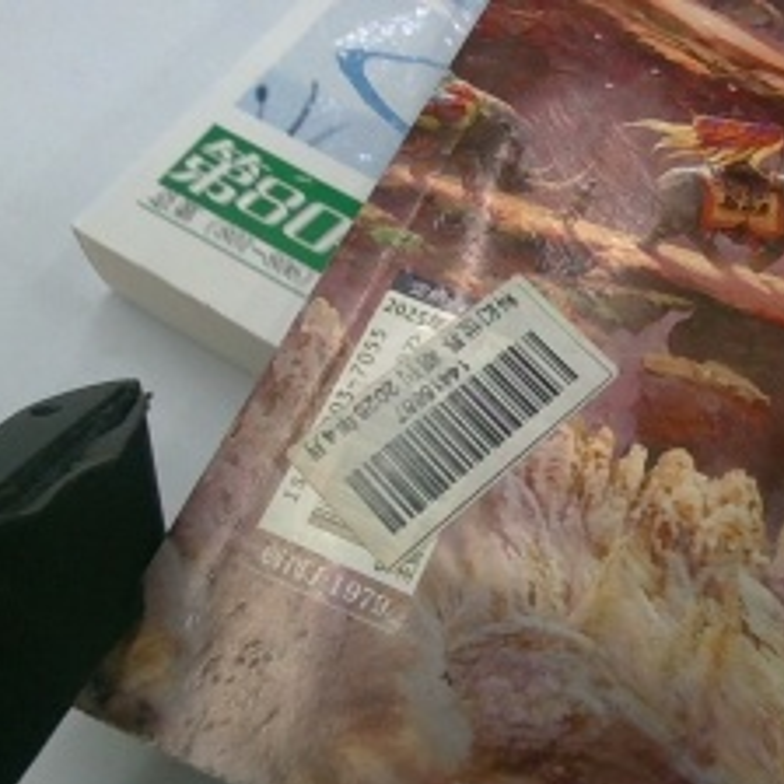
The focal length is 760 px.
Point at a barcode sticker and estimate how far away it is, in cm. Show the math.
Location: (453, 421)
Opposite edges: (336, 514), (561, 319)
Size in pixels = sqrt((561 - 336)**2 + (514 - 319)**2) = 298 px
Actual size ~ 3.7 cm
Distance = focal length * actual size / size in pixels = 760 * 3.7 / 298 = 9.4 cm
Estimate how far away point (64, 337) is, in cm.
12.2
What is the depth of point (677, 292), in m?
0.10
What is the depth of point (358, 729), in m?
0.07
